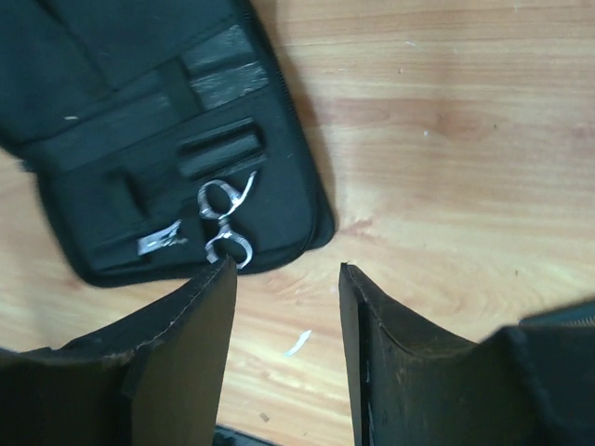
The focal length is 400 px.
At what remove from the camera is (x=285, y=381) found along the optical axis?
29.0cm

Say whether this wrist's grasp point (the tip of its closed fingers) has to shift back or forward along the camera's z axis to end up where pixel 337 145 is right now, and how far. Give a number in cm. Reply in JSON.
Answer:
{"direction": "forward", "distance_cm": 5.6}

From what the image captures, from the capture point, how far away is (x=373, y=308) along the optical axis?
0.310 feet

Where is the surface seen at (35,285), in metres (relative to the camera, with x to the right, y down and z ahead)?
(-0.242, 0.058, 0.368)

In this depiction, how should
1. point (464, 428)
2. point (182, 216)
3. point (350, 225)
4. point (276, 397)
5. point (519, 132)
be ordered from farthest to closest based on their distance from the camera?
point (276, 397)
point (182, 216)
point (350, 225)
point (519, 132)
point (464, 428)

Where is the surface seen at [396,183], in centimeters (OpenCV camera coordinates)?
(5.0, -2.0, 20.1)

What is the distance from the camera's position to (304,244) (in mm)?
226

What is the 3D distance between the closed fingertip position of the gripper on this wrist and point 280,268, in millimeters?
102

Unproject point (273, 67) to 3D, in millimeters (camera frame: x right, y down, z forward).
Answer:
(-11, -76, 194)

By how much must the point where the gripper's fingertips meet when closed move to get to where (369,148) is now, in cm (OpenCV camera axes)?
(4.0, -5.5, 5.0)

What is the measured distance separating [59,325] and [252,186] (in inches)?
11.04

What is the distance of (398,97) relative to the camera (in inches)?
7.28

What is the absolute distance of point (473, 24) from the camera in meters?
0.16

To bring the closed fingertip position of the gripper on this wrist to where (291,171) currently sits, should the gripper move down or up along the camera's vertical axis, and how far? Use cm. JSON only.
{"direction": "up", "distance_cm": 4.5}

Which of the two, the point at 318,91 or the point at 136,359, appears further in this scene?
the point at 318,91

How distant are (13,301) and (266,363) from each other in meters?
0.28

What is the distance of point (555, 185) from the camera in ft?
0.57

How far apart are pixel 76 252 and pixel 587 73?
33.7 cm

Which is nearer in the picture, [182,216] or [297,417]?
[182,216]

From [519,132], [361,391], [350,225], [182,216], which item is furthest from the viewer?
[182,216]

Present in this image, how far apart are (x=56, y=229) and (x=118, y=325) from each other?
0.26 m

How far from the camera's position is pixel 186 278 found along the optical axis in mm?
271

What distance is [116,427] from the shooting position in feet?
0.20

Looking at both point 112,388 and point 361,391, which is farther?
point 361,391

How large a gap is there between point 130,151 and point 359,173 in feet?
0.47

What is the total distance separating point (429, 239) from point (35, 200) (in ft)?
0.99

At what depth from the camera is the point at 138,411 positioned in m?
0.06
